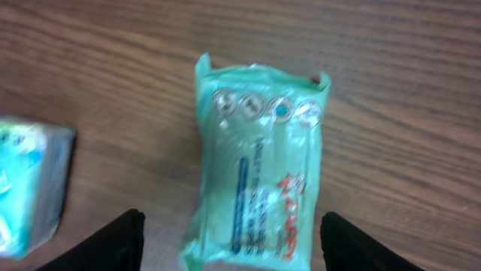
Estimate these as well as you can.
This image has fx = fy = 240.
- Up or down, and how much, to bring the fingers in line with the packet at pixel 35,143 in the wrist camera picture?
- up 13 mm
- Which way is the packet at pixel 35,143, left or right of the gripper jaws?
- left
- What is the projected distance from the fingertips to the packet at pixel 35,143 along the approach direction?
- approx. 44 mm
